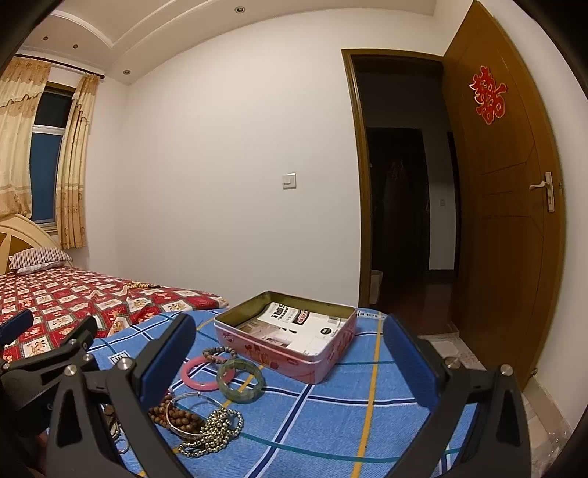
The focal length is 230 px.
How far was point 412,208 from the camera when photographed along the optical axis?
8.612 feet

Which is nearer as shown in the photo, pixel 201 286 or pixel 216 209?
pixel 216 209

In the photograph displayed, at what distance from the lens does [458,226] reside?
2448mm

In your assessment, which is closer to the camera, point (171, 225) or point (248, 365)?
point (248, 365)

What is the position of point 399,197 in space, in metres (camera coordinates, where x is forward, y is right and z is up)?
(2.645, 1.479, 0.701)

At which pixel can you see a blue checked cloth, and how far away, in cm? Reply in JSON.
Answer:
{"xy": [331, 416], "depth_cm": 19.0}

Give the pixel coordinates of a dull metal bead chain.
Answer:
(213, 430)

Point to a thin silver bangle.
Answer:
(184, 412)

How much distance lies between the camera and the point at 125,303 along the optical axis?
46.2cm

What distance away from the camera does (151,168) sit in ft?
5.51

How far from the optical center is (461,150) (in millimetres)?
1137

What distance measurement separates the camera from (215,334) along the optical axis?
381 mm

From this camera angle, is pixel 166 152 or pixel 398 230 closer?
pixel 166 152

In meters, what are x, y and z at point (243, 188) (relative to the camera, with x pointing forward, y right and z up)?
(1.487, -0.301, 0.426)

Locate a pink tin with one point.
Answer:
(290, 344)

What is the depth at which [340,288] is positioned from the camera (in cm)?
141.9

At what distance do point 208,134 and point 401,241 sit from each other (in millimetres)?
2572

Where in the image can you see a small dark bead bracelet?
(221,355)

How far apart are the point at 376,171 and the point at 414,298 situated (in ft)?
5.48

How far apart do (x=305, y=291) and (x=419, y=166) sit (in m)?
2.43

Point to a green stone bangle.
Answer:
(241, 381)

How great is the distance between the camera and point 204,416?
0.618 feet

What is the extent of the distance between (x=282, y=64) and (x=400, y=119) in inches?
80.67
